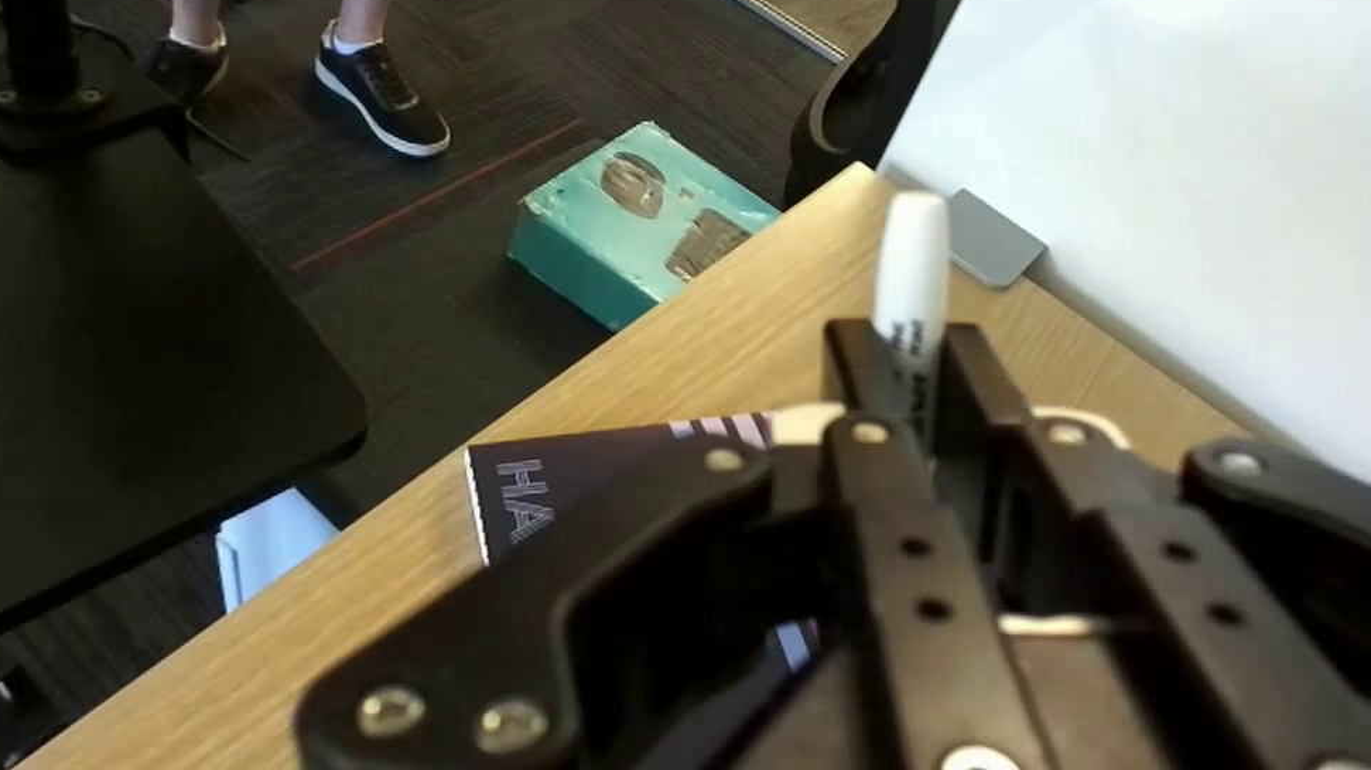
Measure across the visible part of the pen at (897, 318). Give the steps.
Physical span ≈ 1.1 cm
Endpoints: (872, 316), (945, 322)
Apparent span = sqrt((945 - 872)^2 + (322 - 316)^2) = 73 px
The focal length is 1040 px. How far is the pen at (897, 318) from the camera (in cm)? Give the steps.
Distance from the camera = focal length * physical span / apparent span = 1040 * 1.1 / 73 = 15.7 cm
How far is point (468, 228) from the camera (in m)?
0.78
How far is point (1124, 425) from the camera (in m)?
0.50
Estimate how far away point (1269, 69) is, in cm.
46.6
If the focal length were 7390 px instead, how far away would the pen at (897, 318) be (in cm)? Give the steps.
Distance from the camera = focal length * physical span / apparent span = 7390 * 1.1 / 73 = 111.4 cm
